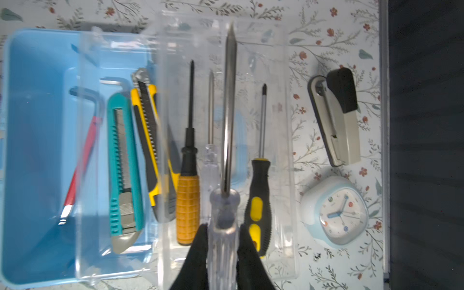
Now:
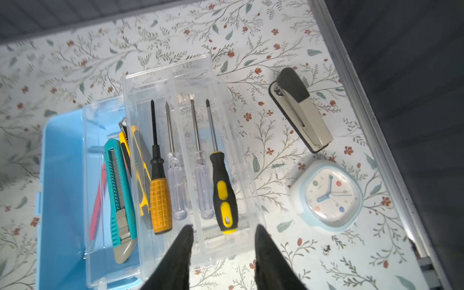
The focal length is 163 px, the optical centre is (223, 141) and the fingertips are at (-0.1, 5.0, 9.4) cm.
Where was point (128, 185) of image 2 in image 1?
[137, 162]
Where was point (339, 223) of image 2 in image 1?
[340, 241]
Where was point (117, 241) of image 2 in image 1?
[117, 229]
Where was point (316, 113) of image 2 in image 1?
[355, 130]
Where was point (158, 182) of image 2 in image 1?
[191, 181]
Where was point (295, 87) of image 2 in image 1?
[347, 94]
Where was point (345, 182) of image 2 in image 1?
[356, 204]
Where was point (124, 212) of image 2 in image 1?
[131, 197]
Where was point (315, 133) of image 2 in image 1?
[348, 150]
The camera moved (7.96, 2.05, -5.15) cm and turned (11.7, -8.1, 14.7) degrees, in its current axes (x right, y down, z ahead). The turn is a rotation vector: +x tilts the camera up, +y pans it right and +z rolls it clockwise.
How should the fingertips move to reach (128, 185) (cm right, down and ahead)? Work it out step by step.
Match in image 1: (137, 162)
Lens distortion: small
Corrected for the turn = (137, 162) rotated by (-11.7, 8.1, -14.7) degrees = (172, 213)
Parallax in x = 172 - 128 = 44 px
Pixels from centre = 172 - 223 = -51 px
Depth = (focal length * move right - pixels from centre * move ahead) / parallax = (163 * 7.96 - (-51) * (-5.15)) / 44 = (1297.48 - 262.65) / 44 = 1034.83 / 44 = 23.5 cm
Right of the camera ~ -13.6 cm
Down from the camera ~ 6.0 cm
From the fingertips = (right, down, depth) - fingertips = (-13.6, 6.0, 23.5) - (-0.1, 5.0, 9.4) = (-13.5, 1.0, 14.1) cm
Would the fingertips close on that exact spot? no
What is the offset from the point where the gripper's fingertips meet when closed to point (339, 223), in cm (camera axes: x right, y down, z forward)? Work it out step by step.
Match in image 1: (340, 241)
Lens distortion: small
Corrected for the turn = (340, 241) rotated by (-11.7, 8.1, -14.7) degrees = (438, 265)
Parallax in x = 438 - 339 = 99 px
Pixels from centre = 438 - 223 = 215 px
Depth = (focal length * move right - pixels from centre * move ahead) / parallax = (163 * 7.96 - 215 * (-5.15)) / 99 = (1297.48 - (-1107.25)) / 99 = 2404.73 / 99 = 24.3 cm
Right of the camera ~ 17.3 cm
Down from the camera ~ 11.5 cm
From the fingertips = (right, down, depth) - fingertips = (17.3, 11.5, 24.3) - (-0.1, 5.0, 9.4) = (17.4, 6.5, 14.9) cm
Would the fingertips close on that exact spot? no
